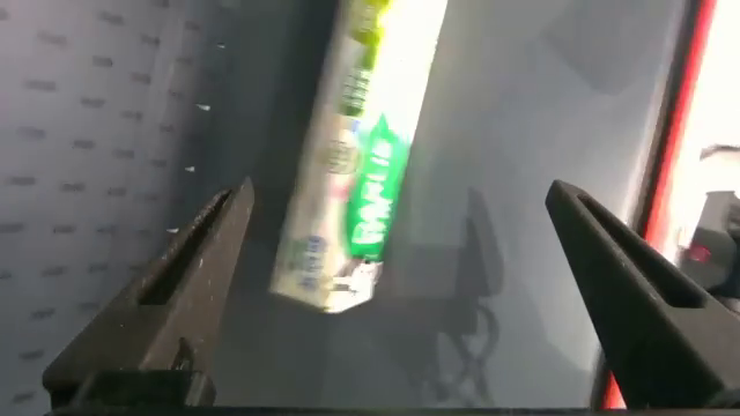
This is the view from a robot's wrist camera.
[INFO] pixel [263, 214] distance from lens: 26.0 centimetres
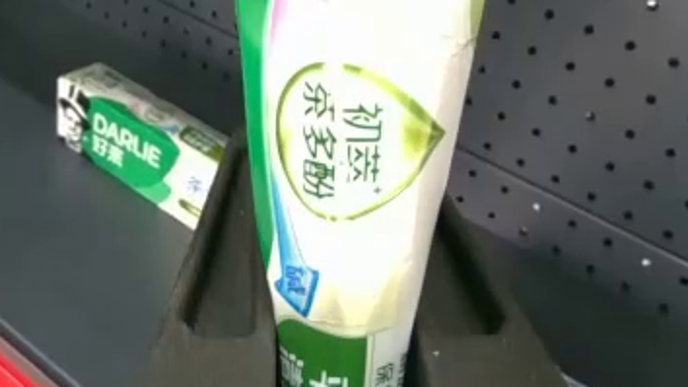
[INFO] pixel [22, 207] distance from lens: 38.9 centimetres
